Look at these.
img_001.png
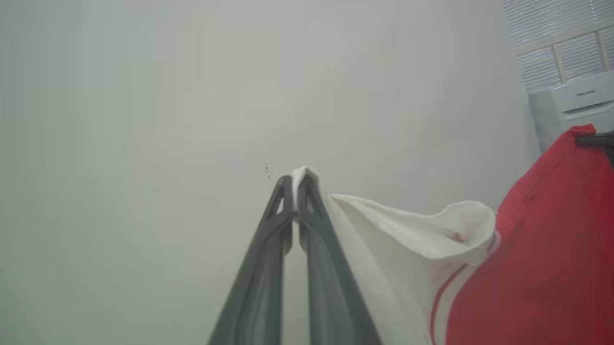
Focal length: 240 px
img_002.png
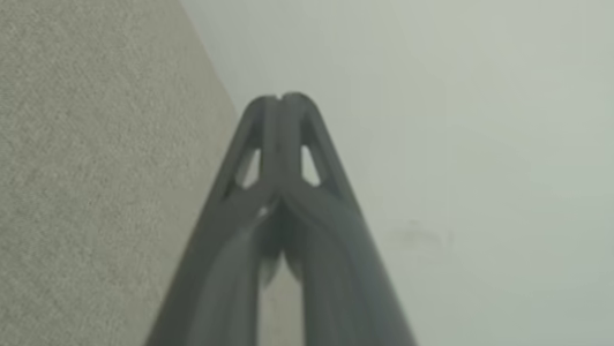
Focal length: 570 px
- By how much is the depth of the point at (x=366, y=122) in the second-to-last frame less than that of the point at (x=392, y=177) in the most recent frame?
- 14.3 cm
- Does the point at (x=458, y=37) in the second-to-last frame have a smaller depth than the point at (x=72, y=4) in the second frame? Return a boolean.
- false
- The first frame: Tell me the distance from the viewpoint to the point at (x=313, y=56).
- 67.7 cm
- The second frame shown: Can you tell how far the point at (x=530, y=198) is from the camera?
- 88.3 cm
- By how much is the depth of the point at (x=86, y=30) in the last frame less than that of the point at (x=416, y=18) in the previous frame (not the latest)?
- 42.2 cm
